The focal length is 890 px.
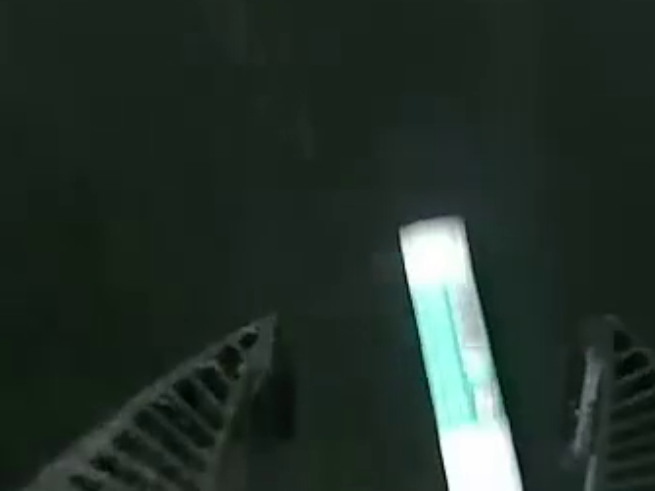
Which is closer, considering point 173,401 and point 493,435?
point 173,401

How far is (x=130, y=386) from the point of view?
0.269 meters

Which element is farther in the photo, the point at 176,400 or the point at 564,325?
the point at 564,325

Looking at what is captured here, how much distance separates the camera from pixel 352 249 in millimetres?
273

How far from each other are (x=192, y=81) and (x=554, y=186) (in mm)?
120

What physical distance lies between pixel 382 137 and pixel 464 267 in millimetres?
48

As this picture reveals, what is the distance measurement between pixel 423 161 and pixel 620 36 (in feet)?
0.245

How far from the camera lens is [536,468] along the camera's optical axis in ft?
0.841

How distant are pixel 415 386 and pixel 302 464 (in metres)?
0.040

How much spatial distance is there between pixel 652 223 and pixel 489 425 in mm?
78

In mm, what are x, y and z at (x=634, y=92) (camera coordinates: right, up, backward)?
(96, 48, -273)

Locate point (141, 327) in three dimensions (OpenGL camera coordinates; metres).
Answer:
(-0.056, -0.025, -0.273)

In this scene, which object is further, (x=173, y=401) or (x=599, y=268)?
(x=599, y=268)

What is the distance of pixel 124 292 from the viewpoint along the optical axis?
276 mm

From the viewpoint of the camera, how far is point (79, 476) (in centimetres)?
9.8

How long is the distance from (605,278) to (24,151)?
18.6 cm

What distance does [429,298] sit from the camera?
0.266 meters

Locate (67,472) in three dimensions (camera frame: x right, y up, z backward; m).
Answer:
(-0.028, -0.024, -0.098)

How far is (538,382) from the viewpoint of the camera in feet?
0.852

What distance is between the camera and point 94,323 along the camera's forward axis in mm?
274

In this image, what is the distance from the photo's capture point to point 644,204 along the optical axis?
0.266 metres
